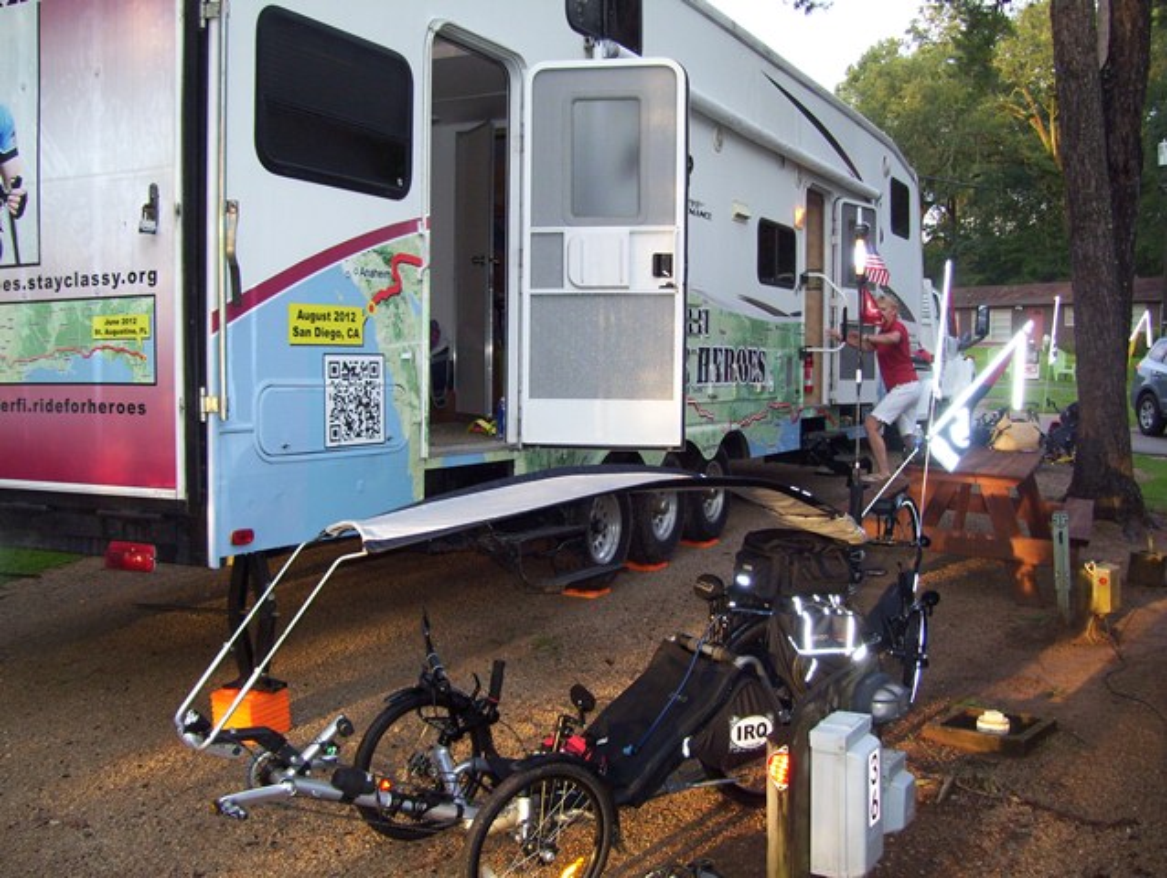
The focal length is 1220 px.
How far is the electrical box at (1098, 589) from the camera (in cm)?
677.5
